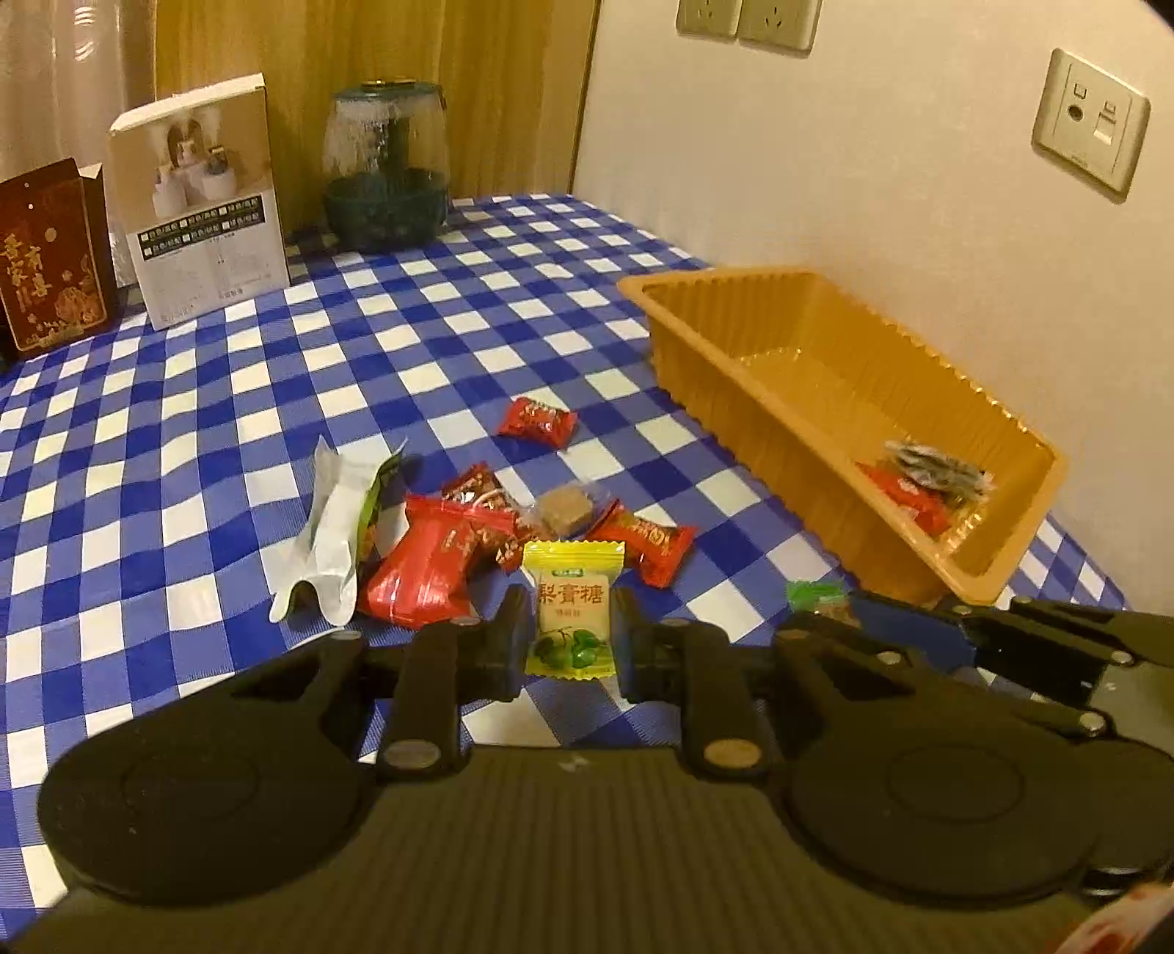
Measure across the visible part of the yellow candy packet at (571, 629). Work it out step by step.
Real size ≈ 3.9 cm
Edges: (570, 679), (573, 541)
Size in the image = √((573 − 570)² + (679 − 541)²) = 138 px
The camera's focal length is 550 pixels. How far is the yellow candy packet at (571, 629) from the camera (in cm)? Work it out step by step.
Distance from the camera = focal length × real size ÷ size in the image = 550 × 3.9 ÷ 138 = 15.5 cm
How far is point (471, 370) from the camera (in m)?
0.35
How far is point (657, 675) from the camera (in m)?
0.10
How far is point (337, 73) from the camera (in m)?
0.41
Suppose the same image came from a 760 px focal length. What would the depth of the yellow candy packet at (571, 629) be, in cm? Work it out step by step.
Distance from the camera = focal length × real size ÷ size in the image = 760 × 3.9 ÷ 138 = 21.5 cm
